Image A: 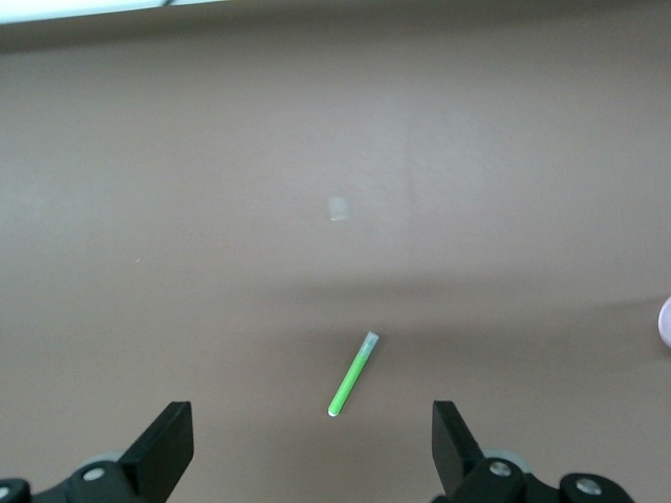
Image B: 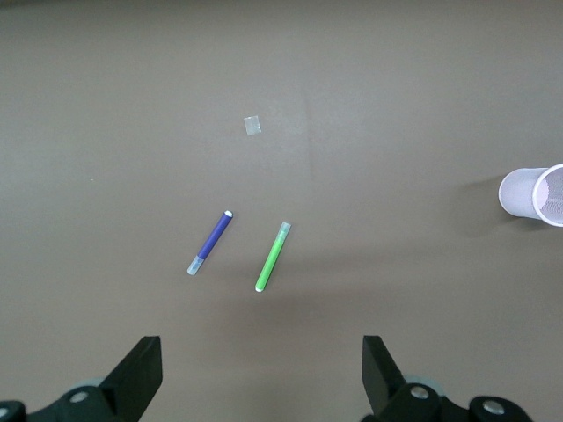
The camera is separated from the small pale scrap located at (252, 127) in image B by 0.578 m.
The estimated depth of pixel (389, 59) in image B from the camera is 0.556 m.
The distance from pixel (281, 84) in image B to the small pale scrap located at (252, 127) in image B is 0.084 m.
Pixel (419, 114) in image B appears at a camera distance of 0.563 m.
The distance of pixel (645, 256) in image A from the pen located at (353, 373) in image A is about 0.400 m.
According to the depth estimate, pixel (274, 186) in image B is 0.587 m from the camera.
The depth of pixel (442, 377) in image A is 0.550 m.
